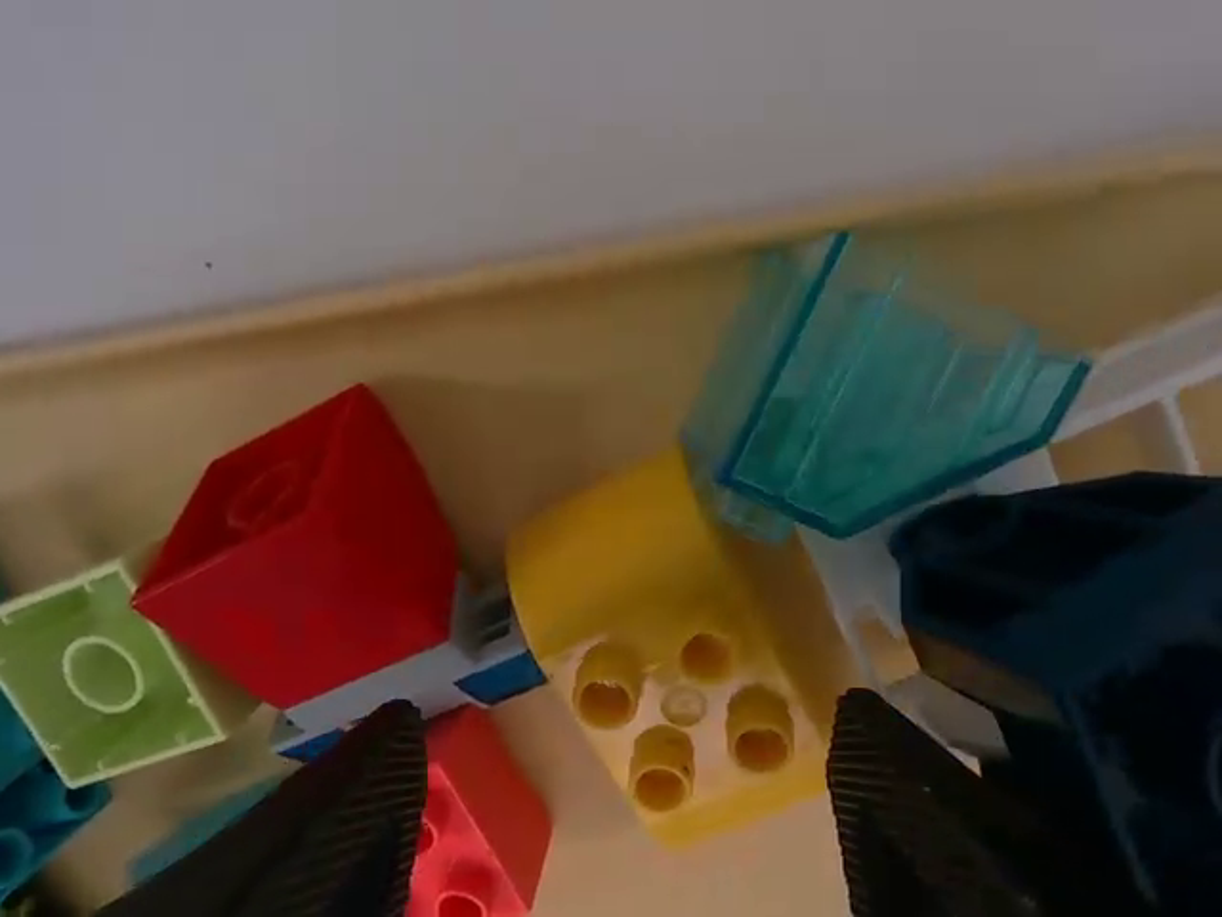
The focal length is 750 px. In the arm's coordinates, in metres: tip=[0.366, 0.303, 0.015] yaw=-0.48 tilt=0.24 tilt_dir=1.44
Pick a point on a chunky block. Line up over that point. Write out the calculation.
Chunky block: pixel (314, 564)
Going straight down, the gripper lands at: (638, 681)
Gap right in the picture: about -0.043 m
Gap up in the picture: about 0.020 m
Picture right, in the arm's axes = (cos(yaw), sin(yaw)) = (cos(-0.48), sin(-0.48)) = (0.887, -0.462)
Picture up, in the arm's axes = (-sin(yaw), cos(yaw)) = (0.462, 0.887)
Move = gap right * picture right + gap up * picture up = -0.043 * (0.887, -0.462) + 0.020 * (0.462, 0.887) = (-0.029, 0.038) m
Goal = tip + move = (0.366, 0.303) + (-0.029, 0.038) = (0.337, 0.341) m
Distance to move = sqrt((-0.029)^2 + 0.038^2) = 0.048 m
Lined up already (within 0.02 m)? 0.048 >= 0.02, so no
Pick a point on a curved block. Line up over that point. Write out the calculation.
Curved block: pixel (610, 554)
Going straight down, the gripper lands at: (638, 681)
Gap right in the picture: about -0.005 m
Gap up in the picture: about 0.018 m
Picture right, in the arm's axes = (cos(yaw), sin(yaw)) = (cos(-0.48), sin(-0.48)) = (0.887, -0.462)
Picture up, in the arm's axes = (-sin(yaw), cos(yaw)) = (0.462, 0.887)
Move = gap right * picture right + gap up * picture up = -0.005 * (0.887, -0.462) + 0.018 * (0.462, 0.887) = (0.004, 0.018) m
Goal = tip + move = (0.366, 0.303) + (0.004, 0.018) = (0.370, 0.321) m
Distance to move = sqrt(0.004^2 + 0.018^2) = 0.018 m
Lined up already (within 0.02 m)? 0.018 < 0.02, so yes
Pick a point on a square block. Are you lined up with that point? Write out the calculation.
Square block: pixel (104, 671)
Going straight down, the gripper lands at: (638, 681)
Gap right in the picture: about -0.086 m
Gap up in the picture: about -0.003 m
Picture right, in the arm's axes = (cos(yaw), sin(yaw)) = (cos(-0.48), sin(-0.48)) = (0.887, -0.462)
Picture up, in the arm's axes = (-sin(yaw), cos(yaw)) = (0.462, 0.887)
Move = gap right * picture right + gap up * picture up = -0.086 * (0.887, -0.462) + (-0.003) * (0.462, 0.887) = (-0.078, 0.037) m
Goal = tip + move = (0.366, 0.303) + (-0.078, 0.037) = (0.288, 0.340) m
Distance to move = sqrt((-0.078)^2 + 0.037^2) = 0.086 m
Lined up (within 0.02 m)? 0.086 >= 0.02, so no
